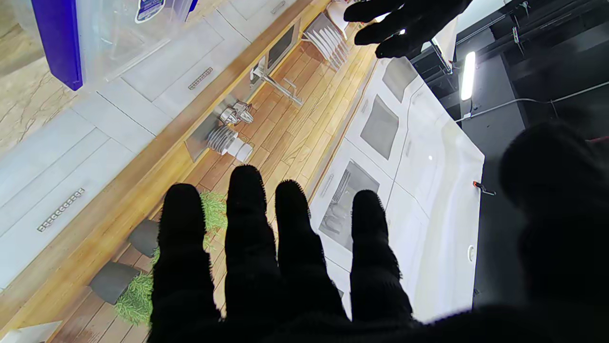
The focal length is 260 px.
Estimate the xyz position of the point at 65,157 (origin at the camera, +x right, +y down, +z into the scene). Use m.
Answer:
(-0.389, -0.021, 0.419)

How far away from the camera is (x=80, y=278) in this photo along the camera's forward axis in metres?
0.401

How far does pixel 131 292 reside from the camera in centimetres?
42.8

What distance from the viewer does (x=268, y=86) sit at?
0.709m

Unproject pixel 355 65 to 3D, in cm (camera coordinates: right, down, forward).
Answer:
(18.5, -38.2, 93.9)

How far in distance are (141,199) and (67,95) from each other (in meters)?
0.198

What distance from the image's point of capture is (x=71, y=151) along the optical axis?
425 millimetres

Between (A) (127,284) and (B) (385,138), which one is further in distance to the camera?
(B) (385,138)

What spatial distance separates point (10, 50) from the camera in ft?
0.740

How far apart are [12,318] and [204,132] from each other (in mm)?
412

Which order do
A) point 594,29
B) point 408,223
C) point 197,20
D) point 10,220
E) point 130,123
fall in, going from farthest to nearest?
point 594,29
point 408,223
point 197,20
point 130,123
point 10,220

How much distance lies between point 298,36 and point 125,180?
2.148ft

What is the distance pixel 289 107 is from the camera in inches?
28.72

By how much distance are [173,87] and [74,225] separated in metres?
0.314

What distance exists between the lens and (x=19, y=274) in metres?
0.363

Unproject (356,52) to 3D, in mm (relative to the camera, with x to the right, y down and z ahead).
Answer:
(193, -439, 961)

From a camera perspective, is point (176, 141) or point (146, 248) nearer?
point (146, 248)

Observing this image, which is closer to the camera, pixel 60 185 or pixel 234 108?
pixel 60 185

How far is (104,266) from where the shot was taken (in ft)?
1.378

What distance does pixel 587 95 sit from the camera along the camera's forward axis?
2.407m

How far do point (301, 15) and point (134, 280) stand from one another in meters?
0.858

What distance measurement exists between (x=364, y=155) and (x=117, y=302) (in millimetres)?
699

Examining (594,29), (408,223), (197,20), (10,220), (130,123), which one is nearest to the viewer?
(10,220)
